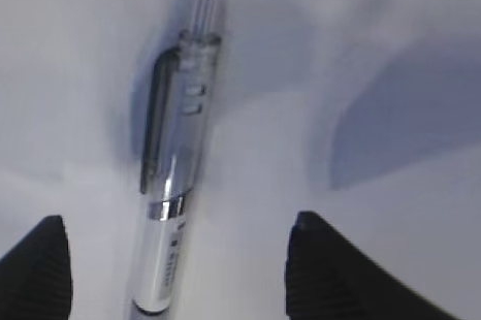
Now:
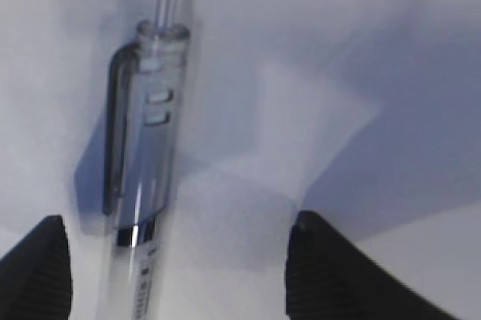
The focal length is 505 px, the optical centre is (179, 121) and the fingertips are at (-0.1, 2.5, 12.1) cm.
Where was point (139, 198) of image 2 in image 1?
[172, 177]
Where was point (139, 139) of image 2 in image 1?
[175, 126]
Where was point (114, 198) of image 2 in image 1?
[149, 180]
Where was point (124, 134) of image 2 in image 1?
[162, 123]
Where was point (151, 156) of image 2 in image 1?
[184, 141]
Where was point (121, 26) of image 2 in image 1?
[165, 33]
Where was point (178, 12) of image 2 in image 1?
[212, 23]
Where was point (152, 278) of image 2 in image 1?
[179, 250]
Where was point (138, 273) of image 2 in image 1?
[168, 244]
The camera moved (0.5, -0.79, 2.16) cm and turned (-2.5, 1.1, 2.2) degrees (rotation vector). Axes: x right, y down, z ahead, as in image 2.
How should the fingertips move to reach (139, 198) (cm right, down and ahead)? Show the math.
In image 1: (172, 177)
Lens distortion: small
Corrected for the turn = (172, 177) rotated by (2.5, -1.1, -2.2) degrees = (164, 155)
Parallax in y = 155 − 198 = -43 px
Pixels from centre = 155 − 121 = 34 px
Depth = (focal length × move down − pixels from centre × move ahead) ÷ parallax = (505 × (-0.79) − 34 × 2.16) ÷ (-43) = (-398.95 − 73.44) ÷ (-43) = -472.39 ÷ (-43) = 11.0 cm
Right of the camera = (x − centre x) × depth ÷ focal length = (139 − 179) × 11.0 ÷ 505 = -0.9 cm
Down from the camera = (y − centre y) × depth ÷ focal length = (198 − 121) × 11.0 ÷ 505 = 1.7 cm
From the fingertips = (right, down, depth) − fingertips = (-0.9, 1.7, 11.0) − (-0.1, 2.5, 12.1) = (-0.8, -0.8, -1.1) cm
Between the fingers? maybe
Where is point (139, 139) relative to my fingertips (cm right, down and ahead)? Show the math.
In image 1: (175, 126)
Lens distortion: small
Corrected for the turn = (175, 126) rotated by (2.5, -1.1, -2.2) degrees = (165, 104)
Parallax in y = 104 − 139 = -35 px
Pixels from centre = 104 − 121 = -17 px
Depth = (focal length × move down − pixels from centre × move ahead) ÷ parallax = (505 × (-0.79) − (-17) × 2.16) ÷ (-35) = (-398.95 − (-36.72)) ÷ (-35) = -362.23 ÷ (-35) = 10.3 cm
Right of the camera = (x − centre x) × depth ÷ focal length = (139 − 179) × 10.3 ÷ 505 = -0.8 cm
Down from the camera = (y − centre y) × depth ÷ focal length = (139 − 121) × 10.3 ÷ 505 = 0.4 cm
From the fingertips = (right, down, depth) − fingertips = (-0.8, 0.4, 10.3) − (-0.1, 2.5, 12.1) = (-0.7, -2.1, -1.8) cm
Between the fingers? no
